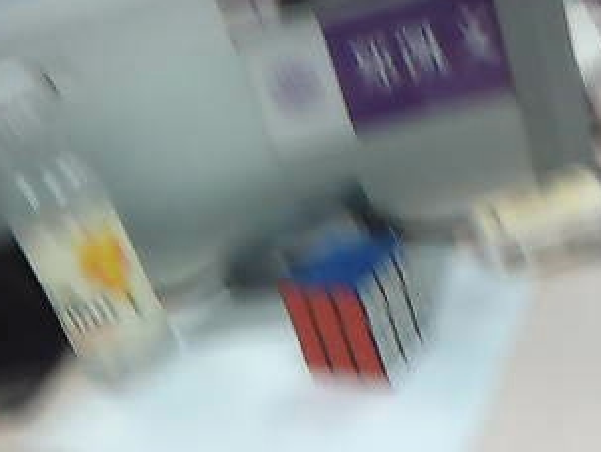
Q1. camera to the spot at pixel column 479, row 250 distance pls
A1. It's roughly 60.6 cm from the lens.

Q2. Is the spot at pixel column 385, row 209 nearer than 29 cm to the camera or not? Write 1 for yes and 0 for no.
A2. 0

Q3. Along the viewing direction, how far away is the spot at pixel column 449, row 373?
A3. Roughly 48.8 cm from the viewpoint.

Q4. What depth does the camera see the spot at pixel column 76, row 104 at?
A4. 66.8 cm from the camera.

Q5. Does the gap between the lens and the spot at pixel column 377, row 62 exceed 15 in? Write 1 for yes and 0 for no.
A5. 1

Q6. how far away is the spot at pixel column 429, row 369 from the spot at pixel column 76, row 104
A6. I'd say 33.8 cm.

